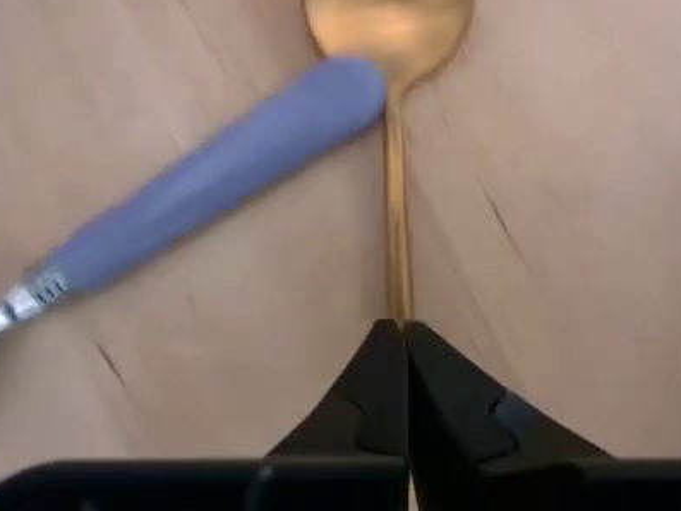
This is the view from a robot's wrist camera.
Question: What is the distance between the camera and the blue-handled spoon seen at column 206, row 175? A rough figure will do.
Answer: 0.13 m.

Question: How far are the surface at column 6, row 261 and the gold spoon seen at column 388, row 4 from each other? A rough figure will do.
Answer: 0.11 m.

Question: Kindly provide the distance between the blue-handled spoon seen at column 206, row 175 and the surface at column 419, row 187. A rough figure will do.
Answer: 0.05 m.

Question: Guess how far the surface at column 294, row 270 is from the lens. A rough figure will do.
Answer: 0.14 m.

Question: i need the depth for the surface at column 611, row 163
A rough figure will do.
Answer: 0.14 m.

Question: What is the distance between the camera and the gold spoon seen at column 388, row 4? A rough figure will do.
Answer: 0.13 m.

